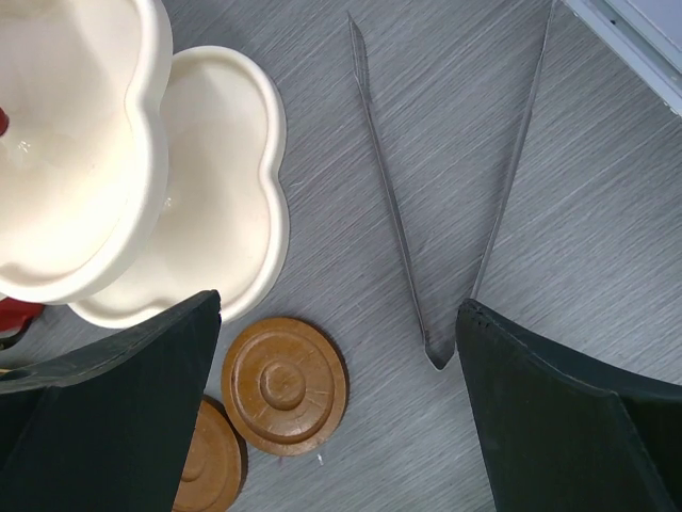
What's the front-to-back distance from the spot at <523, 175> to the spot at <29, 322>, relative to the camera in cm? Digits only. 9.9
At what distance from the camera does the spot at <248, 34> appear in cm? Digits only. 37.3
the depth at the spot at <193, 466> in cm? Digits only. 35.2
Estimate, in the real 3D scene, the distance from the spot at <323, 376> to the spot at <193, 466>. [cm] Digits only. 14.4
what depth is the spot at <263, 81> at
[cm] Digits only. 35.1
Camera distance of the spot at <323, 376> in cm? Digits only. 32.4
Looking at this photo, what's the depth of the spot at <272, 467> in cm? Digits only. 34.1
